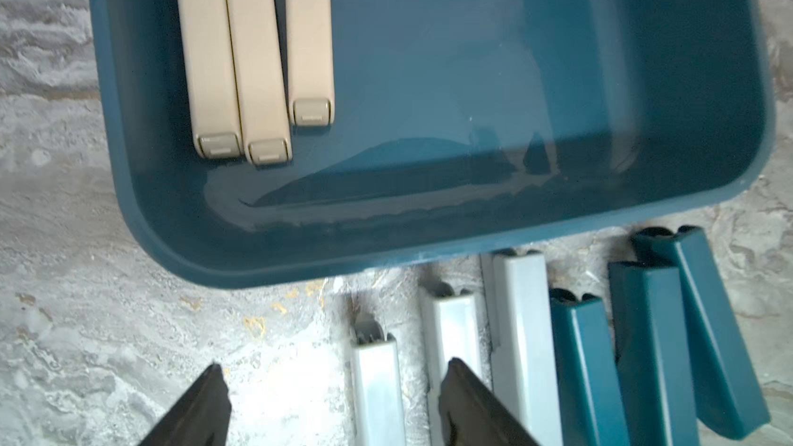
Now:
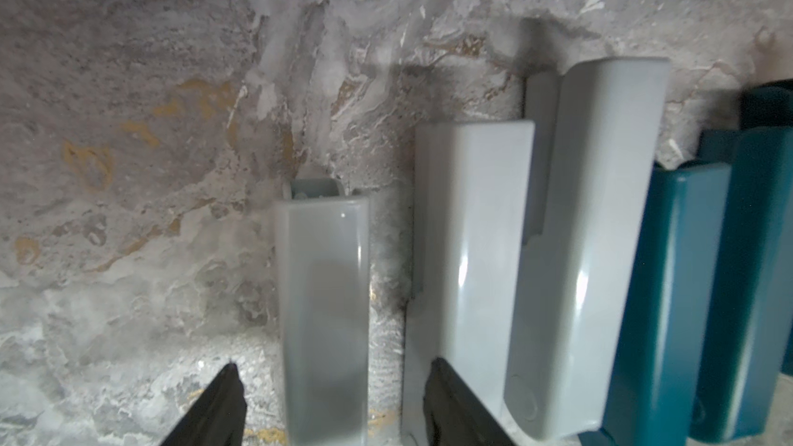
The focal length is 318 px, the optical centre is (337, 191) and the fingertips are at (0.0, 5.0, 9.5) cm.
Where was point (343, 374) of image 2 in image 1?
[389, 441]
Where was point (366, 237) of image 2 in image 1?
[397, 353]
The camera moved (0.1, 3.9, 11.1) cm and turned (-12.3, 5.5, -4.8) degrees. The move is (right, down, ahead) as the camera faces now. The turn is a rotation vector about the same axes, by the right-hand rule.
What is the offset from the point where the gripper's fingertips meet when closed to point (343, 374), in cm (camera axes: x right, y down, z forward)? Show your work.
Match in image 1: (389, 441)
Lens distortion: small, but non-square pixels can throw off triangulation
Estimated depth ≈ 9.7 cm
Right of the camera ≈ 0.2 cm
Down from the camera ≈ 5.2 cm
From the fingertips = (right, down, depth) − fingertips = (0.2, 5.2, 9.7) − (0.0, 5.0, 9.5) = (0.2, 0.2, 0.2) cm
Between the fingers? yes
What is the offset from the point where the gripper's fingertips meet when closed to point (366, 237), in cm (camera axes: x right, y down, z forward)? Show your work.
Match in image 1: (397, 353)
Lens distortion: small, but non-square pixels can throw off triangulation
Estimated depth ≈ 9.1 cm
Right of the camera = (x − centre x) × depth ÷ focal length = (366 − 337) × 9.1 ÷ 318 = 0.8 cm
Down from the camera = (y − centre y) × depth ÷ focal length = (237 − 191) × 9.1 ÷ 318 = 1.3 cm
From the fingertips = (right, down, depth) − fingertips = (0.8, 1.3, 9.1) − (0.0, 5.0, 9.5) = (0.8, -3.7, -0.4) cm
Between the fingers? no
